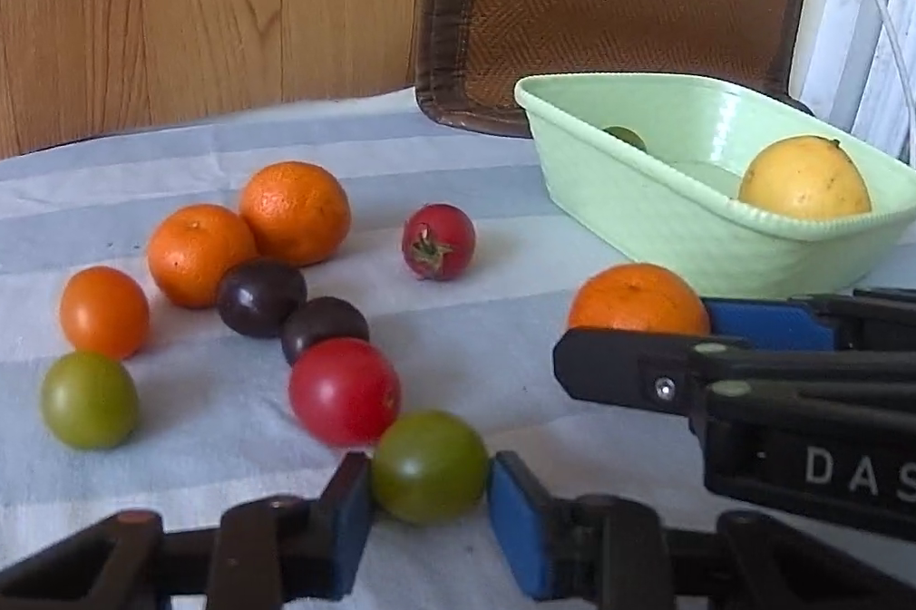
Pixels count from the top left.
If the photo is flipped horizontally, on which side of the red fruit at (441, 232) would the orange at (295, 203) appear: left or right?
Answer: right
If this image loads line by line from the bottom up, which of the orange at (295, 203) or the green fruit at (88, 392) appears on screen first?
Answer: the green fruit
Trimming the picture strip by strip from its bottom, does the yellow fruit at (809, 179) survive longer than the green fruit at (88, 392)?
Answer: yes
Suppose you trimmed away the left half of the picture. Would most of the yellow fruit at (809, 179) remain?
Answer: yes
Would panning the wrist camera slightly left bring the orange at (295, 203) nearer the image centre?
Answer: yes
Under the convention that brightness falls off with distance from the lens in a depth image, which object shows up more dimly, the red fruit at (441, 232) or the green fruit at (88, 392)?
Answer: the red fruit
